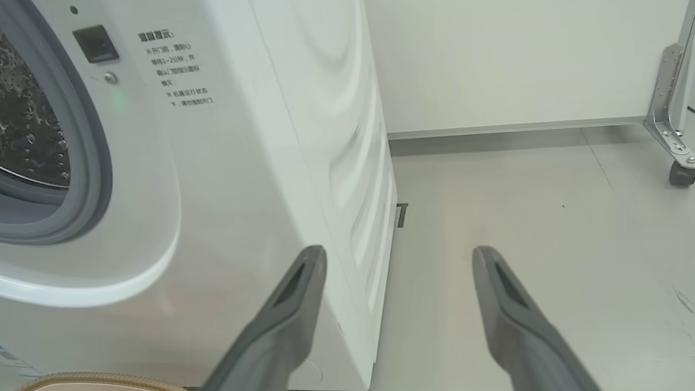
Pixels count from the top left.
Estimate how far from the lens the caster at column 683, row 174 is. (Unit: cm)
62.6cm
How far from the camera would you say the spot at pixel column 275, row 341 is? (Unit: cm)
7.2cm
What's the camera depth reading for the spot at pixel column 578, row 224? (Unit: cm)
62.7cm
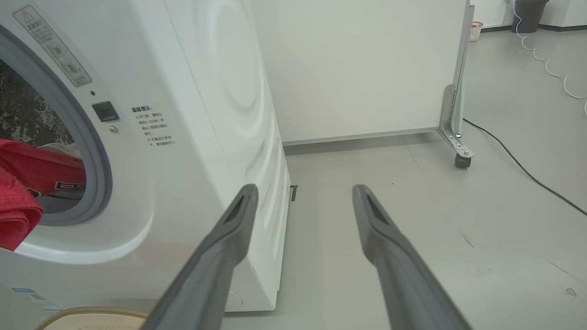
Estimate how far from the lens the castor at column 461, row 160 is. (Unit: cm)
72.9cm
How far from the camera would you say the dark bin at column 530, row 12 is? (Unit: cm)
171.0cm
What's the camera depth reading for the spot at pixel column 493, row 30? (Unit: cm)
211.3cm
